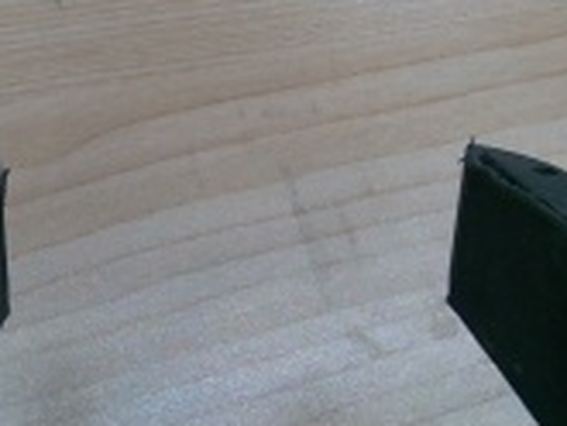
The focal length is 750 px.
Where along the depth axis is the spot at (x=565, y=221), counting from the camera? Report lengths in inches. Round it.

~3 inches

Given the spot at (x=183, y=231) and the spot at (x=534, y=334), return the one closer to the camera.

The spot at (x=534, y=334)

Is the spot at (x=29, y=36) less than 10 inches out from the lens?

Yep

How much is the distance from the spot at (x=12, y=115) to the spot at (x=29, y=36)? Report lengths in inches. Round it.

~1 inch

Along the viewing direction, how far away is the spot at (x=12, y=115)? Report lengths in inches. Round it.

~6 inches

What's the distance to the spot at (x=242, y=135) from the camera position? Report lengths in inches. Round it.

~6 inches

